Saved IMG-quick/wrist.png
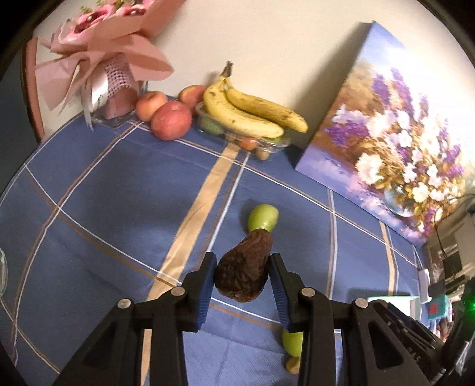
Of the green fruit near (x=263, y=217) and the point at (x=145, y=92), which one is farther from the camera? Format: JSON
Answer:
{"value": "point at (x=145, y=92)"}
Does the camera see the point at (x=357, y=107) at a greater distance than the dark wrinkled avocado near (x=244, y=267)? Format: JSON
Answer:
{"value": true}
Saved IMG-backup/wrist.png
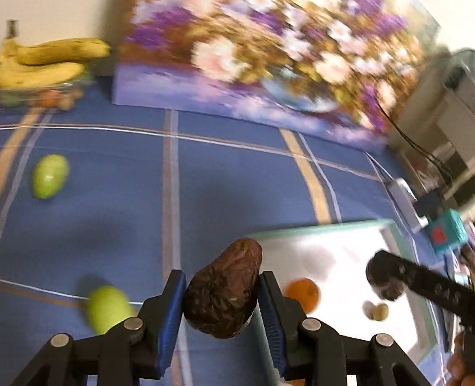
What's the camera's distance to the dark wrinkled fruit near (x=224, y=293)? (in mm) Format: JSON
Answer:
{"value_mm": 93}
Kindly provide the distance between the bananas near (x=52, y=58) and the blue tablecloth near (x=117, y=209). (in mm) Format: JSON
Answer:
{"value_mm": 267}
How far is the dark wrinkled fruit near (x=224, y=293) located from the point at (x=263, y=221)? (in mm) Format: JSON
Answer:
{"value_mm": 203}
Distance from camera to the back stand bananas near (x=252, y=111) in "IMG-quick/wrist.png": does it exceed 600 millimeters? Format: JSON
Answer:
{"value": false}
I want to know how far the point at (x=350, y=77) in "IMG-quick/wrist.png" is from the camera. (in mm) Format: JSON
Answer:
{"value_mm": 215}
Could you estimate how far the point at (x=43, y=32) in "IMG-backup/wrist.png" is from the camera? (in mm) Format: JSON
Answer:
{"value_mm": 257}
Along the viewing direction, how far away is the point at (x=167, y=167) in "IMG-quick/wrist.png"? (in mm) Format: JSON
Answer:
{"value_mm": 265}
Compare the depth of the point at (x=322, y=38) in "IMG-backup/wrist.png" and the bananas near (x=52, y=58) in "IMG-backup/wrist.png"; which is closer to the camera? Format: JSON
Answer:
{"value": "bananas near (x=52, y=58) in \"IMG-backup/wrist.png\""}
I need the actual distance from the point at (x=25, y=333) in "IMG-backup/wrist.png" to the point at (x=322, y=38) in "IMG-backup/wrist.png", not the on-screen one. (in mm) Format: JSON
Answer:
{"value_mm": 536}
